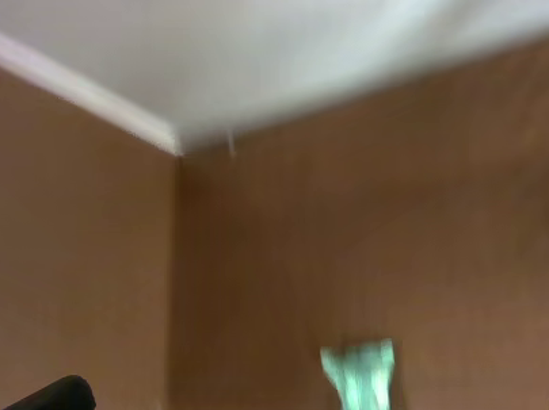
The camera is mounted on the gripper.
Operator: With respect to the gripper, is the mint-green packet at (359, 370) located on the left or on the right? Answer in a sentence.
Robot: The mint-green packet at (359, 370) lies to the gripper's right.
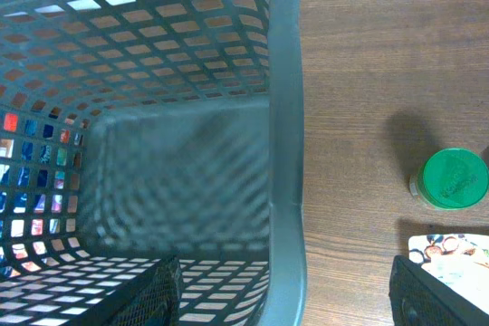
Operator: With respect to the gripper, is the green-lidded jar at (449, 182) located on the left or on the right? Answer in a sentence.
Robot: The green-lidded jar at (449, 182) lies to the gripper's right.
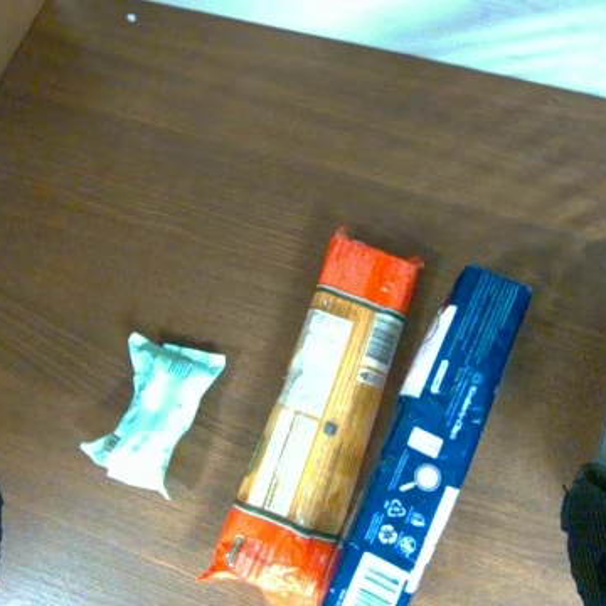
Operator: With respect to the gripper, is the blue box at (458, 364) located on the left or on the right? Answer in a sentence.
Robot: The blue box at (458, 364) lies to the gripper's right.
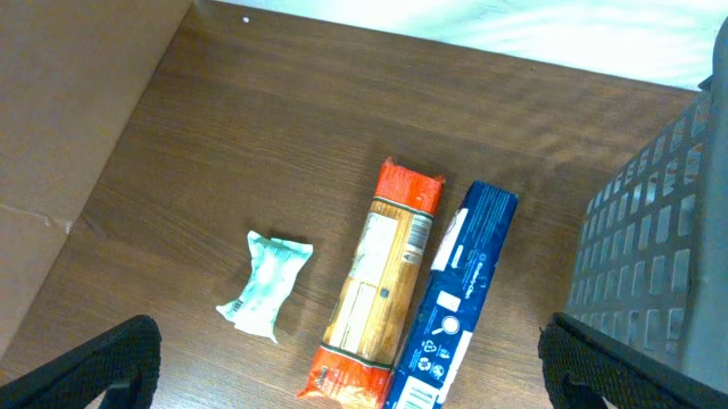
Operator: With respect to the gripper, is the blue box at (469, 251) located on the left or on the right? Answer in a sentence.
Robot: The blue box at (469, 251) lies to the gripper's right.
